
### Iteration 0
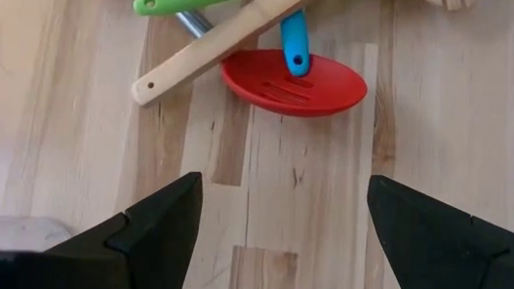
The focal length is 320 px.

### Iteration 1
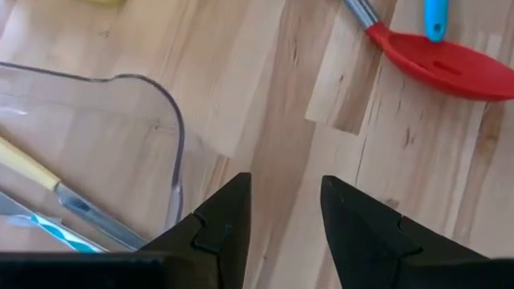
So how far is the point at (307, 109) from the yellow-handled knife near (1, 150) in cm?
Approx. 24.1 centimeters

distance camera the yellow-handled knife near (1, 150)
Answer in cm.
Approx. 24.2 centimeters

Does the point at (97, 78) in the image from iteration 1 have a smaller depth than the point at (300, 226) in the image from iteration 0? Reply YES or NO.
NO

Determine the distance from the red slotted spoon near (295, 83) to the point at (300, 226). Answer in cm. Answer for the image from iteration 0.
Approx. 9.6 centimeters

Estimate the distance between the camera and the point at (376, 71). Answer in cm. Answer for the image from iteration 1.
Approx. 25.5 centimeters

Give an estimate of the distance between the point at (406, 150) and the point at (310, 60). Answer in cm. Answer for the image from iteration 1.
Approx. 10.5 centimeters

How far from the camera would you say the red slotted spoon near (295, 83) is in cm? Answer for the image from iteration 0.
Approx. 20.6 centimeters

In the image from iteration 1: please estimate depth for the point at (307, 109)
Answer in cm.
Approx. 25.3 centimeters

